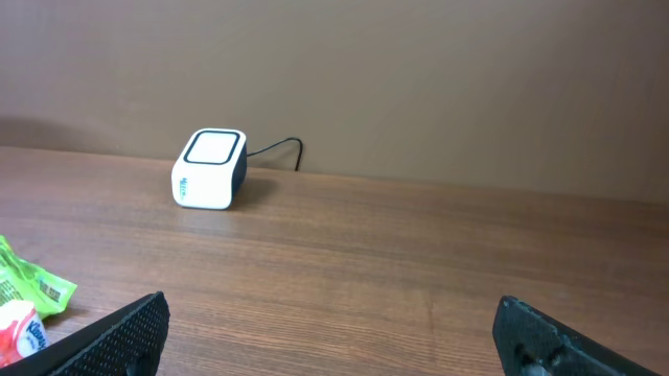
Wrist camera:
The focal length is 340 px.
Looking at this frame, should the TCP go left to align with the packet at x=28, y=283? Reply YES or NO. YES
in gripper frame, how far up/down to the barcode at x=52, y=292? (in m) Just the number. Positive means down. 0.146
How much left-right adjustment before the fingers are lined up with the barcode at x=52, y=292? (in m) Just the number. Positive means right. -0.258
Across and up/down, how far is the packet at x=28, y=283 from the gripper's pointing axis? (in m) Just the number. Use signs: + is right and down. [-0.286, 0.143]
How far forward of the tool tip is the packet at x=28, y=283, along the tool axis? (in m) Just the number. 0.176
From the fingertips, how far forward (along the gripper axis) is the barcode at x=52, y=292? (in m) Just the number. 0.167
